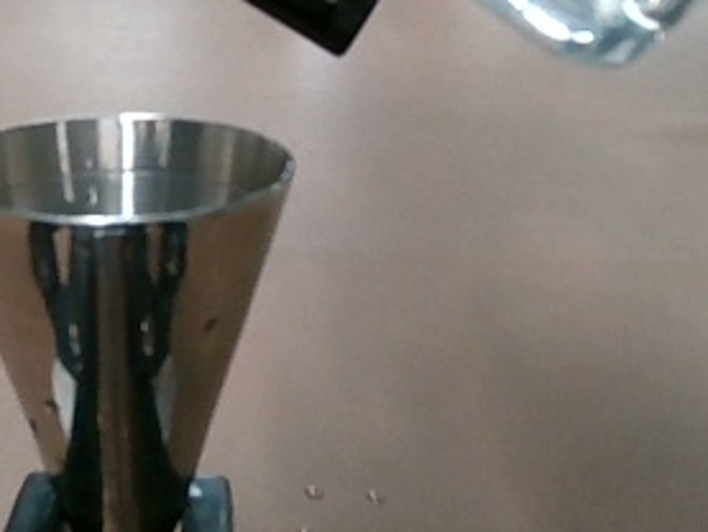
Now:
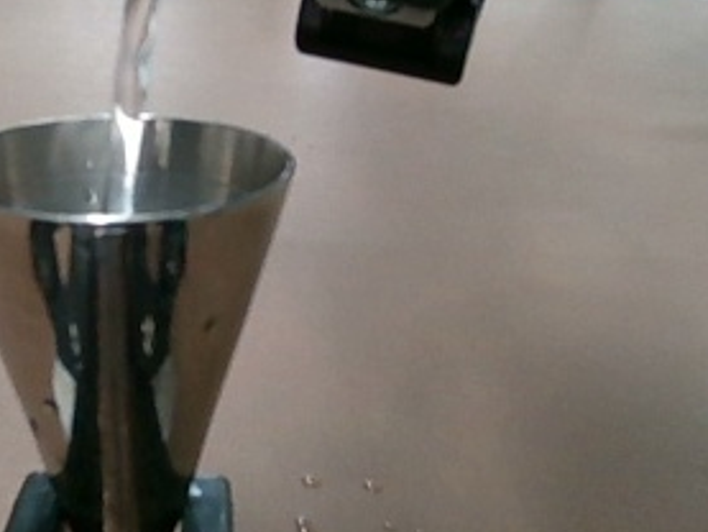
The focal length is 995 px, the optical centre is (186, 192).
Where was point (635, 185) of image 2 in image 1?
[633, 188]
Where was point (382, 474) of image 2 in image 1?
[384, 484]
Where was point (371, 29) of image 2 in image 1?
moved
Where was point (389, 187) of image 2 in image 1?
[389, 194]
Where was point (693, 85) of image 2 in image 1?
[691, 86]
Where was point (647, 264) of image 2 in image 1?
[647, 268]
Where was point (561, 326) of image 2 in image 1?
[561, 332]
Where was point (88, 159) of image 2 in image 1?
moved
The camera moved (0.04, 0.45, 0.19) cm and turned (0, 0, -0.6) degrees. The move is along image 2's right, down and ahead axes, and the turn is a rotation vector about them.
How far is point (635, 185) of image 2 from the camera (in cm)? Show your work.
Match in image 1: (633, 188)
Lens distortion: small
Corrected for the turn = (633, 188) rotated by (0, 0, 0.6) degrees = (633, 193)
Disparity in y = 193 - 185 = 8 px, too small to triangulate
Depth by eye ~ 60.1 cm
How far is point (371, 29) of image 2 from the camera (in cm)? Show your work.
Match in image 1: it moved, so can't triangulate
Depth by eye ~ 23.8 cm
